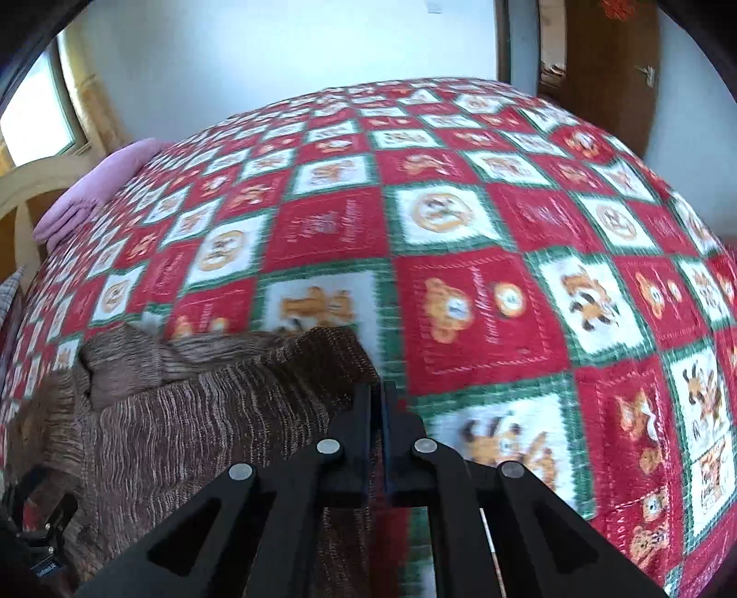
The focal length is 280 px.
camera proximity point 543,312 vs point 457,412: point 457,412
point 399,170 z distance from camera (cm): 25.6
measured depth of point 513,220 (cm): 19.8
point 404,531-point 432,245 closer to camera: point 404,531
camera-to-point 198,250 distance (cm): 24.2
